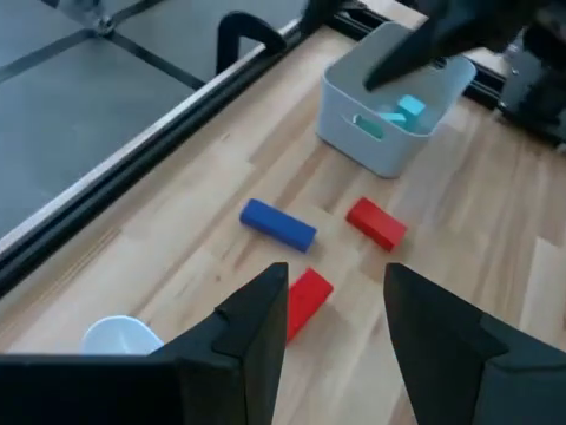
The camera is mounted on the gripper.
Q1. Verify: the red block at (x=308, y=299) has smaller depth from the camera than the spot at (x=8, y=143). Yes or no?
A1. yes

Q2. Depth order question: does the spot at (x=231, y=275) come after the spot at (x=126, y=105) going away from the camera? Yes or no?
A2. no

Q3. What's the depth to the spot at (x=409, y=305)?
A3. The camera is 86 millimeters from the spot at (x=409, y=305).

Q4. Between the spot at (x=565, y=387) and the red block at (x=308, y=299), how far is it?
A4. 289 millimeters

Q5. In terms of distance to the camera, which is greater: the spot at (x=565, y=387) or the spot at (x=67, y=41)?
A5. The spot at (x=67, y=41) sits farther back.

Q6. Looking at this photo, what's the depth of the spot at (x=539, y=322)?
A6. About 377 millimeters from the camera.

Q7. What is the Euclidean distance between the spot at (x=231, y=275) and the spot at (x=126, y=105)?
A7. It's about 1531 millimeters.

